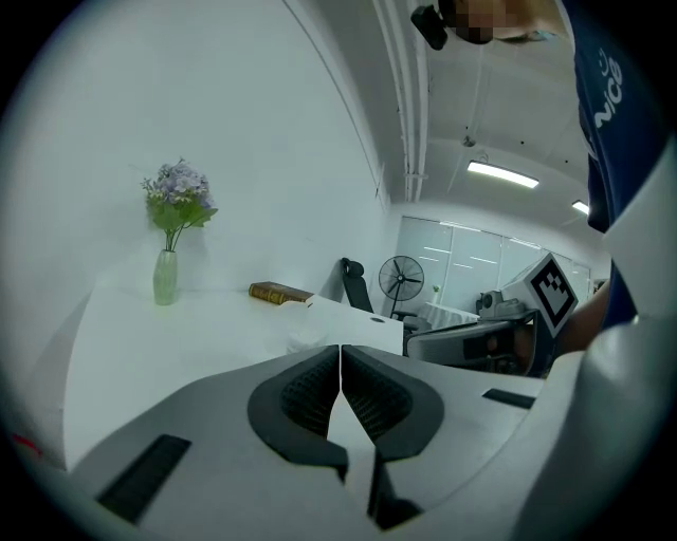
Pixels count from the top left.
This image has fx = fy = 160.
What's the distance to the container near (308,337) from the camera position in mm? Roughly is fine. Write numbers in words.
Answer: Two hundred thirteen millimetres
The spot at pixel (242,216) — depth in mm? Roughly is fine. Write numbers in words.
Answer: Five hundred thirty-seven millimetres
What is the Euclidean distance between the spot at pixel (366,330) and the container near (308,337) in mm? Roughly is fine. Write numbers in words.
Answer: Three hundred sixty-two millimetres
Which sits in front relative to the camera, the spot at pixel (345,137) or the spot at pixel (259,178)?
Answer: The spot at pixel (259,178)
What's the range from the camera to the spot at pixel (446,142) in mm? Roughly is fine. Write numbers in words.
Answer: Two thousand one hundred four millimetres
So how far away from us is the spot at pixel (366,330) in this picture in mm? Roughly is fine. Write numbers in words.
Answer: Five hundred twenty-eight millimetres
How far from the camera would you say the spot at pixel (405,191) is in mm? Roughly is fine. Write numbers in words.
Answer: Three thousand thirty-three millimetres
Say how far the spot at pixel (405,191) is from the spot at pixel (350,315). In mm, please. Roughly is fine. Write numbers in words.
Answer: Three thousand two hundred eighty-seven millimetres
